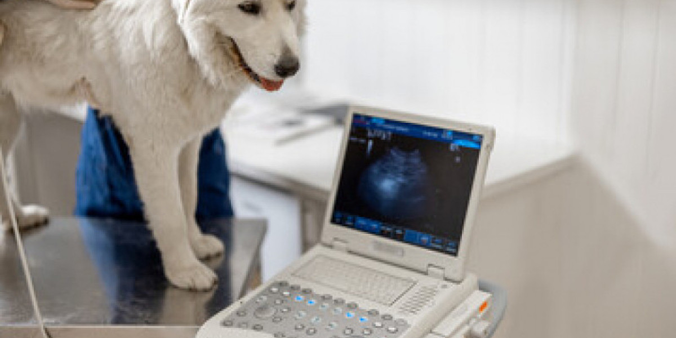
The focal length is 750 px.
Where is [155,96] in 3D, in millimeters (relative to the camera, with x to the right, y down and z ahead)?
(-260, -103, 1063)

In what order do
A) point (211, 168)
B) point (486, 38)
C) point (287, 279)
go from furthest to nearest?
point (486, 38)
point (211, 168)
point (287, 279)

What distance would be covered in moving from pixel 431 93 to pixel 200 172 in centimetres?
73

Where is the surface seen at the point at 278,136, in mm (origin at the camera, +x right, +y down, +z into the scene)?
(-147, -79, 1835)

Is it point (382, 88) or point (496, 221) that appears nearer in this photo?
point (496, 221)

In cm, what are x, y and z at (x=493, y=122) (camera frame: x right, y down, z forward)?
(39, -12, 189)

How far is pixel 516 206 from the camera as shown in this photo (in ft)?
5.58

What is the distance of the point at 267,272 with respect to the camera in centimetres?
182

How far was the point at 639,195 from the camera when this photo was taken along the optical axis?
1618 mm

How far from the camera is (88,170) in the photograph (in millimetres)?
1562

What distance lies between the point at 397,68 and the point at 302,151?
46cm

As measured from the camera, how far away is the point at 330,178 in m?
1.57

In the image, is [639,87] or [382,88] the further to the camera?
[382,88]

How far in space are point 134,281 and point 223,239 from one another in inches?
8.2

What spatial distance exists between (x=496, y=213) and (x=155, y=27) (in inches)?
35.7

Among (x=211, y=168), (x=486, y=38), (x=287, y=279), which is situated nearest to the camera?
(x=287, y=279)

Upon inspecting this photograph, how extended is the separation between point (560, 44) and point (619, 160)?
293 mm

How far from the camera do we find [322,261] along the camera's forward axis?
107 cm

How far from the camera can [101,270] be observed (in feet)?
3.96

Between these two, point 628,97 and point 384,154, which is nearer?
point 384,154

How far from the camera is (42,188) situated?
237 cm

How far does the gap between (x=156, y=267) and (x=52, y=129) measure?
127 centimetres

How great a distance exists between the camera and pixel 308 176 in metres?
1.59
